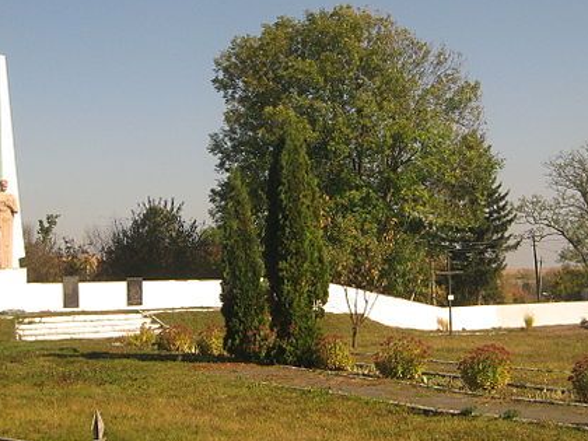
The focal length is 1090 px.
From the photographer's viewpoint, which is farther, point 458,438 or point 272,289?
point 272,289

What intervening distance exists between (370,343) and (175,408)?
18.6 meters

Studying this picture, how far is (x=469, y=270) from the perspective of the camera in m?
59.5

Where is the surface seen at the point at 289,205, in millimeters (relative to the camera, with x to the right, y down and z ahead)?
(-99, -323, 22587)

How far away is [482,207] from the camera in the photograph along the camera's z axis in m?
54.7

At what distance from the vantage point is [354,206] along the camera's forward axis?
47.0m

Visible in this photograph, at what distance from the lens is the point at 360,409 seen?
579 inches

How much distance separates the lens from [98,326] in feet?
113

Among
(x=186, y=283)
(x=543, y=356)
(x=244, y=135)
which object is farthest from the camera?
(x=244, y=135)

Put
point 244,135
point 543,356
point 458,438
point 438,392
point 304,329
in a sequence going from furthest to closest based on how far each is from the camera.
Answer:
1. point 244,135
2. point 543,356
3. point 304,329
4. point 438,392
5. point 458,438

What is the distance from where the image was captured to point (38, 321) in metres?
33.8

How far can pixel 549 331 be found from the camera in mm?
43395

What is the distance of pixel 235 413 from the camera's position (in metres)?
14.6

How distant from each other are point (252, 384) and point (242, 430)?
14.7ft

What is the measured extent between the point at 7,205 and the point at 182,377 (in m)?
22.2

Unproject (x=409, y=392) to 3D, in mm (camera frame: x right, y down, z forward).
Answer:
(1766, 2623, 16684)

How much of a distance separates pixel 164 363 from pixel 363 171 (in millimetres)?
27761

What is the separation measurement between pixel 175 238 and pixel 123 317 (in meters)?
21.8

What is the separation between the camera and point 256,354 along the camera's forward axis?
2212 cm

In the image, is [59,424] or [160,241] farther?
[160,241]

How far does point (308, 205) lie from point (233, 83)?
2875 cm

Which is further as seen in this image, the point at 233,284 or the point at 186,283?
the point at 186,283

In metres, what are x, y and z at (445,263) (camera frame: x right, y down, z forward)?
(8.21, 2.34, 58.66)
